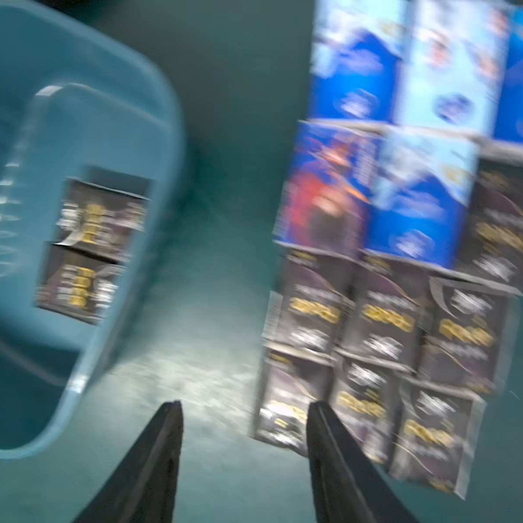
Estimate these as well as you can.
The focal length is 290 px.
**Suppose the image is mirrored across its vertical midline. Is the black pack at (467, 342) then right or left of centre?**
Left

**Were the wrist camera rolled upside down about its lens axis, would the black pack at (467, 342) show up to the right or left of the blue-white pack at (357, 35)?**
Left

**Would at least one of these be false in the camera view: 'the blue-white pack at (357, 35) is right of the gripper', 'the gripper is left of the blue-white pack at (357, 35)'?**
No

